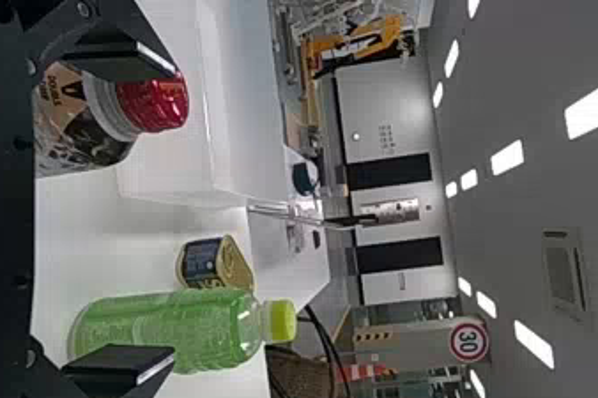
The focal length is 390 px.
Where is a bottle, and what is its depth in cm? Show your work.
Location: (213, 322)
Edges: (73, 331), (294, 331)
Apparent size = 294 − 73 = 221 px
Real size ≈ 15.3 cm
Distance = focal length × real size / apparent size = 390 × 15.3 / 221 = 27.0 cm
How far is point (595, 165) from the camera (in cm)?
290.0
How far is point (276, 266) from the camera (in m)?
1.077
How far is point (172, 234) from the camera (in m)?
0.411
